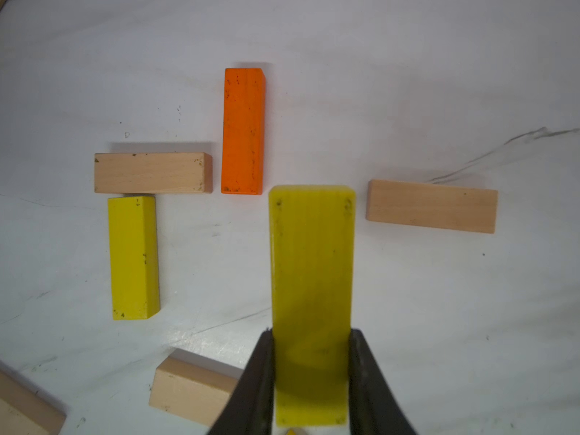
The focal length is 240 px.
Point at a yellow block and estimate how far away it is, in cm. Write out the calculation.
Location: (311, 212)
Edge pixels: (272, 306), (350, 306)
Apparent size = 350 - 272 = 78 px
Actual size: about 2.7 cm
Depth = focal length * actual size / apparent size = 240 * 2.7 / 78 = 8.3 cm
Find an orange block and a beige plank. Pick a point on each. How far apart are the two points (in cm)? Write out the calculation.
Orange block: pixel (243, 109), depth: about 18.2 cm
Beige plank: pixel (419, 204), depth: about 17.5 cm
Difference in the image plane: about 14.5 cm
Depth difference = 18.2 - 17.5 = 0.7 cm
Total distance = sqrt(difference in the image plane^2 + depth difference^2) = sqrt(14.5^2 + 0.7^2) = 14.5 cm
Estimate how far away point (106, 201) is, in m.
0.201
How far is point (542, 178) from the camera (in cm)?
18.4
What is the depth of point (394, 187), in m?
0.175
